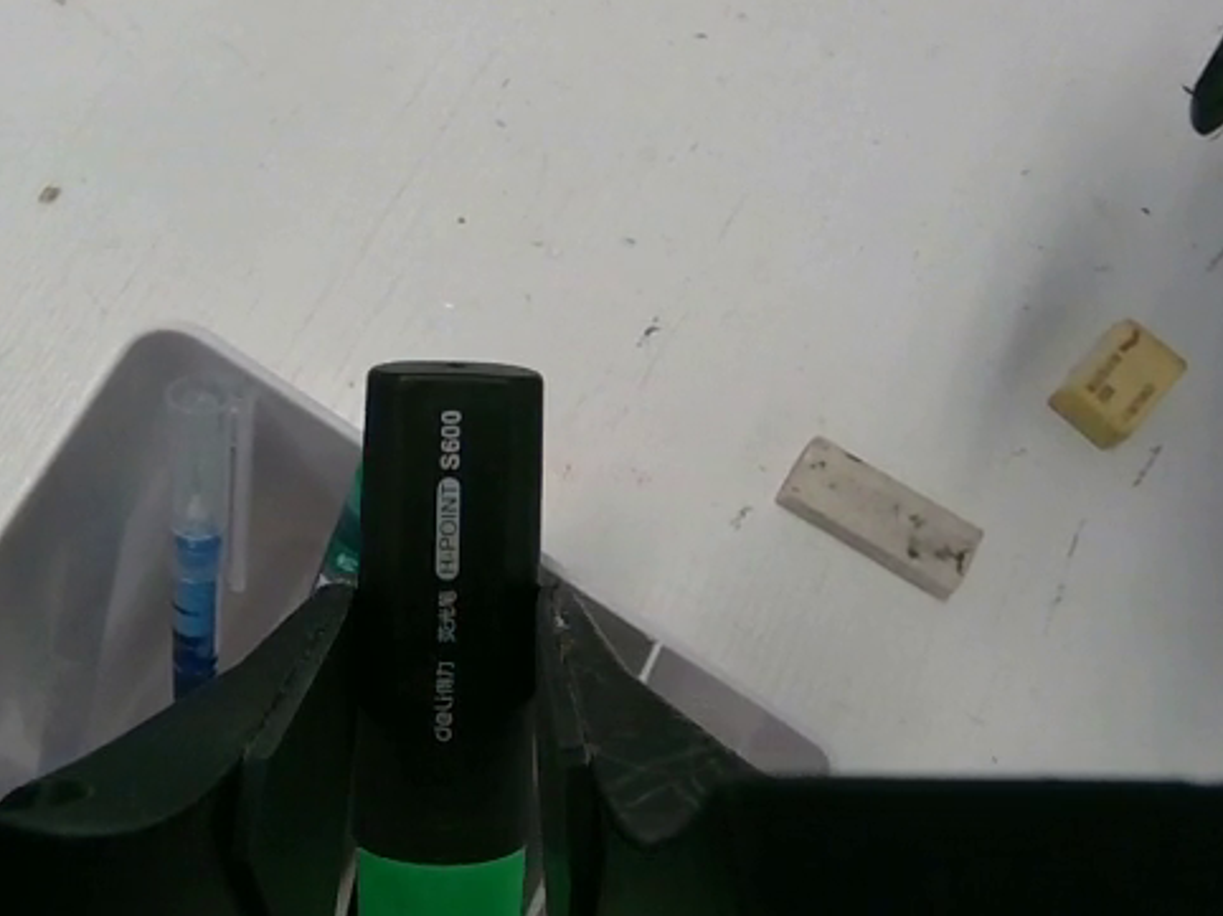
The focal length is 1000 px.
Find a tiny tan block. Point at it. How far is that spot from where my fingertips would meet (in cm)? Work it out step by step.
Where the fingertips would meet: pixel (447, 614), depth: about 14.9 cm
Tiny tan block: pixel (1115, 389), depth: about 28.8 cm
Ahead = object depth - fingertip depth = 28.8 - 14.9 = 13.9 cm
Right of the fingertips: about 19.0 cm
Down from the fingertips: about -5.0 cm
Straight-line distance = sqrt(ahead^2 + right^2 + down^2) = sqrt(13.9^2 + 19.0^2 + (-5.0)^2) = 24.1 cm
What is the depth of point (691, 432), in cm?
29.4
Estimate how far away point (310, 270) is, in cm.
30.4
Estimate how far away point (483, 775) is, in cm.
13.5
